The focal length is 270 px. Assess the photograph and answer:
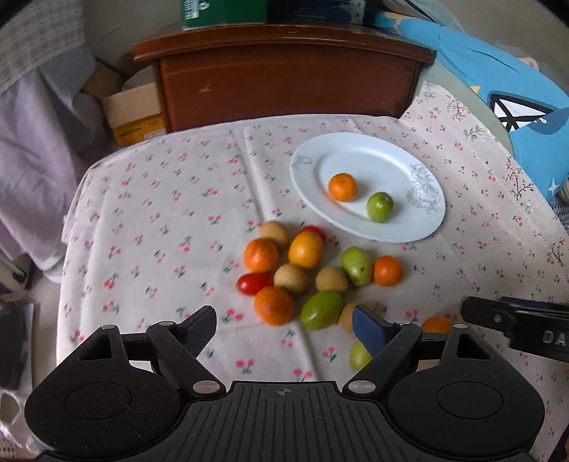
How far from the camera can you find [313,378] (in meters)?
0.182

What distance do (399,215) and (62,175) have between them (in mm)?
583

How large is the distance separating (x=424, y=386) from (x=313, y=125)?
1.365ft

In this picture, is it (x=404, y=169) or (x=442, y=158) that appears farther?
(x=442, y=158)

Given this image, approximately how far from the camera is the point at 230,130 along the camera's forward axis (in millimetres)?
378

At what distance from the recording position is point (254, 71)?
0.328 metres

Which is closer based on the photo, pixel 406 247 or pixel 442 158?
pixel 406 247

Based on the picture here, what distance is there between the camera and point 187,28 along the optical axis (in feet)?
0.799

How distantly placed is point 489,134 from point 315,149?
271 mm

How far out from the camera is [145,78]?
0.486 m

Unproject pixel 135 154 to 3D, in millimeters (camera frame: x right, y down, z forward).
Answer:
(-227, -139, 340)

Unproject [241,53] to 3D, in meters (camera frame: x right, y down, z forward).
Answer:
(-0.062, -0.271, 0.298)

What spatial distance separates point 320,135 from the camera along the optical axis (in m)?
0.355

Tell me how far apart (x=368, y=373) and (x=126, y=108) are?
566mm

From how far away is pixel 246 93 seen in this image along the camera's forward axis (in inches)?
13.99

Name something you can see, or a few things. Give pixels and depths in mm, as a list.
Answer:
- cardboard box (131, 113): 416 mm
- dark wooden cabinet (284, 82): 355 mm
- white plate (355, 220): 268 mm

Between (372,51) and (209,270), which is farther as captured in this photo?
(372,51)

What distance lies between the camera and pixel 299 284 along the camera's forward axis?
0.701 feet
